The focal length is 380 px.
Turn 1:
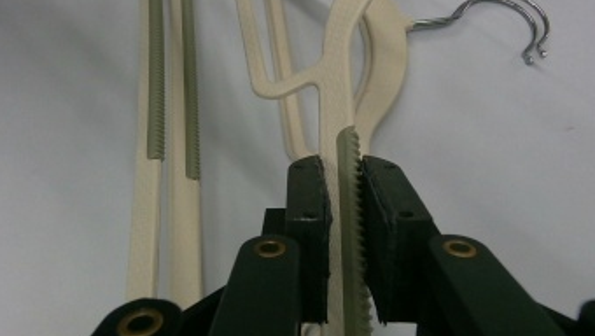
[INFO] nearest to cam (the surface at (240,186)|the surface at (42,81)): the surface at (240,186)
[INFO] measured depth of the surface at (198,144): 18.7cm
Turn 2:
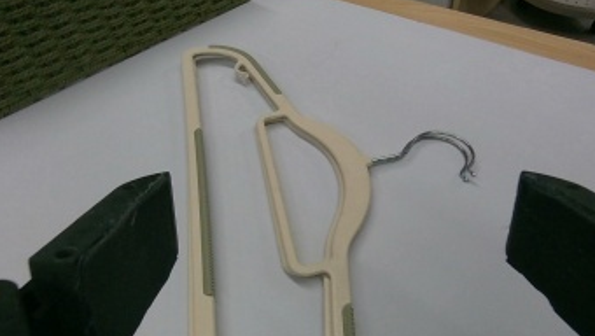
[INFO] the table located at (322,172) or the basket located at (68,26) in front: the table
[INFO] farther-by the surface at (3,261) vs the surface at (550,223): 17.2cm
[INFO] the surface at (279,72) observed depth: 38.7cm
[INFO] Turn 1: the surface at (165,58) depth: 21.3cm
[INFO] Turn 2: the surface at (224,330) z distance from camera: 20.9cm
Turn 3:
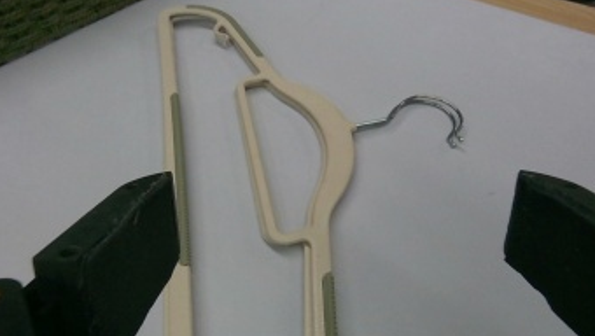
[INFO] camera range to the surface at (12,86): 33.8cm
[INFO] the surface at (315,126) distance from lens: 28.0cm
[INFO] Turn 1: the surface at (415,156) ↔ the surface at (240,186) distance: 8.5cm
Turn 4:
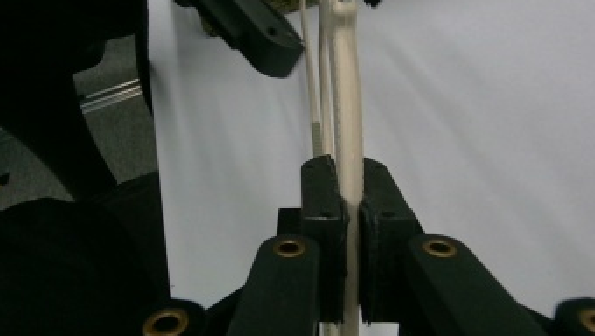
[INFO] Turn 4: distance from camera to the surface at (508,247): 20.1cm
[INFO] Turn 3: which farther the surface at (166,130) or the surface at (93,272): the surface at (166,130)
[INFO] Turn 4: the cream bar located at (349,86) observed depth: 8.3cm
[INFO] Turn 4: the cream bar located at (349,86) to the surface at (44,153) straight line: 51.8cm
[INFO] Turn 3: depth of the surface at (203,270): 21.3cm
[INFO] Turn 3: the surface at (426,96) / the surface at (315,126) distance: 9.1cm
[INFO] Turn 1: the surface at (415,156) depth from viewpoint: 18.3cm
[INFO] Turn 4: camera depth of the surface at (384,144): 25.4cm
